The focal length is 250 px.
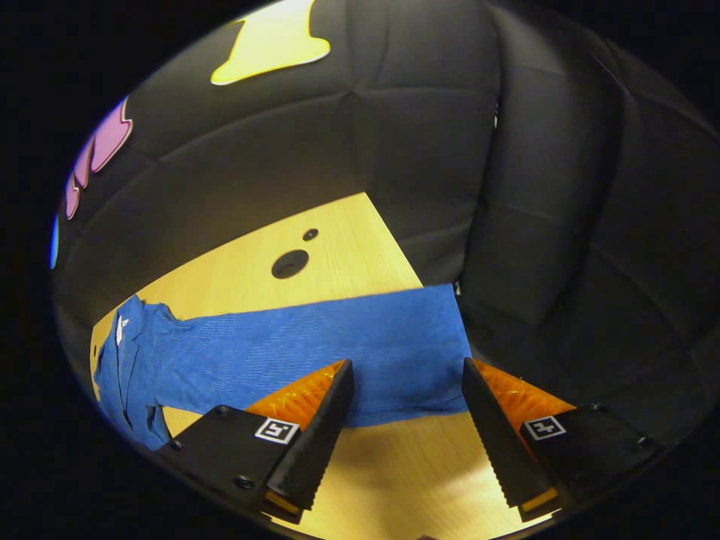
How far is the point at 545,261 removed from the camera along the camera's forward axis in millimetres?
409

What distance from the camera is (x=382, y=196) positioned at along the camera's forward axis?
440 millimetres

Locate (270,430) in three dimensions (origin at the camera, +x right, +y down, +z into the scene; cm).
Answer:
(-3.8, 6.7, 6.7)

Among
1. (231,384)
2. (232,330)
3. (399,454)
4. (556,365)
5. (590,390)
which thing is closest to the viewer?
(399,454)

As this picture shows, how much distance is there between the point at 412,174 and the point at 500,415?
0.439 meters

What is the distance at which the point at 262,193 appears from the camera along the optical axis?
37.4 centimetres

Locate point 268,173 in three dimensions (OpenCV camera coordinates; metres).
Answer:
(-0.157, -0.177, 0.348)

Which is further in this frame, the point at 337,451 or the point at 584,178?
the point at 584,178

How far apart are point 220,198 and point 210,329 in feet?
0.804

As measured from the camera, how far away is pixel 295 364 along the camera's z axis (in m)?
0.200

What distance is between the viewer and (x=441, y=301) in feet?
0.700

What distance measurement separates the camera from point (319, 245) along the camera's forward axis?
1.105 feet

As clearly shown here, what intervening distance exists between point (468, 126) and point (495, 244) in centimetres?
30.9

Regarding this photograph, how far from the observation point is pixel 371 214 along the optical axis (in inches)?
14.38

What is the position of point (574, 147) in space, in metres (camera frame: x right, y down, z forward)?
(0.361, -0.259, 0.239)

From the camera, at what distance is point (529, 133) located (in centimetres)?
29.4

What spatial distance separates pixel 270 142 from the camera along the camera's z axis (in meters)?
0.304

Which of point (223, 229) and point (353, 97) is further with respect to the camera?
point (223, 229)

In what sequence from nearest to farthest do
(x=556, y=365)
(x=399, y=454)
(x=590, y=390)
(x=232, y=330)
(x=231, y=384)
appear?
(x=399, y=454) < (x=231, y=384) < (x=232, y=330) < (x=590, y=390) < (x=556, y=365)

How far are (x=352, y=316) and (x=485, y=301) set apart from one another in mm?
520

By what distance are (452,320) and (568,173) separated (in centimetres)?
39.5

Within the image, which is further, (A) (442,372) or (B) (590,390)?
(B) (590,390)

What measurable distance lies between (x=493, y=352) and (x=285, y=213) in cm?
76.2
